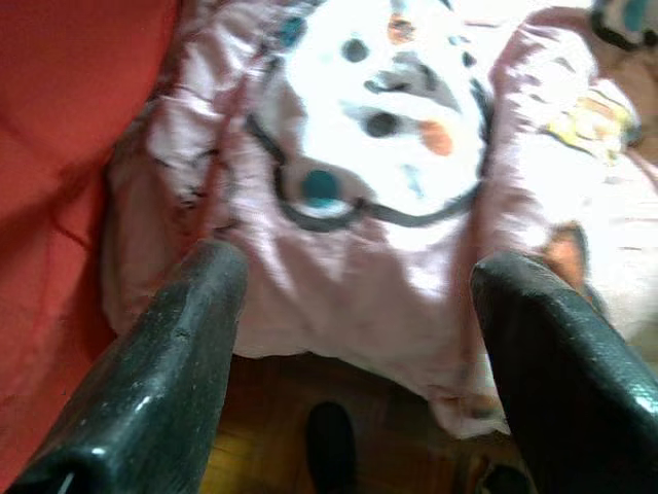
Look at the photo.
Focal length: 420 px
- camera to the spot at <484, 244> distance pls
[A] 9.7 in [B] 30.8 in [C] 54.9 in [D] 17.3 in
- A
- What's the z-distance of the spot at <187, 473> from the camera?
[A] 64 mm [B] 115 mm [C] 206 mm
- A
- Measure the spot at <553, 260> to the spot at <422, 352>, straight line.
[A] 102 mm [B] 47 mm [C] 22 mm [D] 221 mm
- A
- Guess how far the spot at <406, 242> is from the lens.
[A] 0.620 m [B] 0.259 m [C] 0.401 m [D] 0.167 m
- B
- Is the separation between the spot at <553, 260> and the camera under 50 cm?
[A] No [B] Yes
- B
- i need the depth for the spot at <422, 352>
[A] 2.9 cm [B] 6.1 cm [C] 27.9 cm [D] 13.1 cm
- C
